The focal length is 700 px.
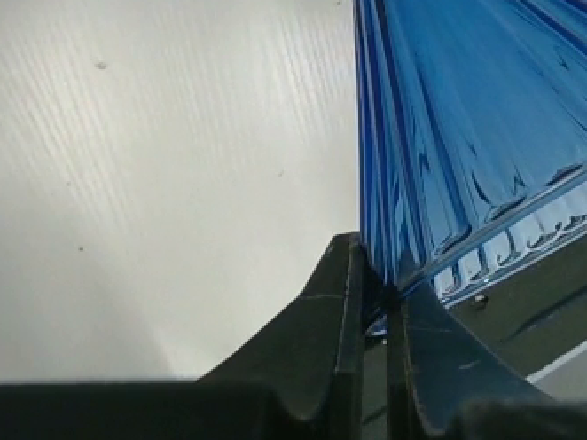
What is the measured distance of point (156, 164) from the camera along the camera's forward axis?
374 millimetres

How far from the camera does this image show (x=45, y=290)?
1.239ft

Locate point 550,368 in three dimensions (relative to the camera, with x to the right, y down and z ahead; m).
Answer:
(0.229, 0.132, 0.603)

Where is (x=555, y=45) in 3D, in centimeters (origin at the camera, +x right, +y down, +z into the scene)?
(4.9, -3.2, 12.3)

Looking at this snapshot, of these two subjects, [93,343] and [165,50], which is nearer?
[165,50]

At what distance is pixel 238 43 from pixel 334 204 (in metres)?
0.122

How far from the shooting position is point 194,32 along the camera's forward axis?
1.159ft

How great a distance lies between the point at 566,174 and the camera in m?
0.110

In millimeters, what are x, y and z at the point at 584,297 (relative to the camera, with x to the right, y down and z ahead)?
(253, 68, 584)

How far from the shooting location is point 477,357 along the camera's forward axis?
0.281 feet

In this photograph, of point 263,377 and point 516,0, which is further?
point 516,0

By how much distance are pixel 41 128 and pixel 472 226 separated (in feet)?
0.919

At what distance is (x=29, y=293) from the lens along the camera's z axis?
375 millimetres

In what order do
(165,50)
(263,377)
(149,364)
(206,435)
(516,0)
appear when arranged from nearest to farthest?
(206,435) < (263,377) < (516,0) < (165,50) < (149,364)

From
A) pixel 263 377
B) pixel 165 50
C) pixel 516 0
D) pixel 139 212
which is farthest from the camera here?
pixel 139 212

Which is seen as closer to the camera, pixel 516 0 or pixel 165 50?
pixel 516 0

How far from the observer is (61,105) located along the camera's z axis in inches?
13.47

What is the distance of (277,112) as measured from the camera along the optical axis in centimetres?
39.2

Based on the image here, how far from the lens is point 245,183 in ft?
1.317

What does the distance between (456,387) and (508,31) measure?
78 millimetres

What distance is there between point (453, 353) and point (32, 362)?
0.349m

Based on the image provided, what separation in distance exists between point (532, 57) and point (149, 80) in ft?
0.862

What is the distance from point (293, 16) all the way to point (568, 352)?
0.410m
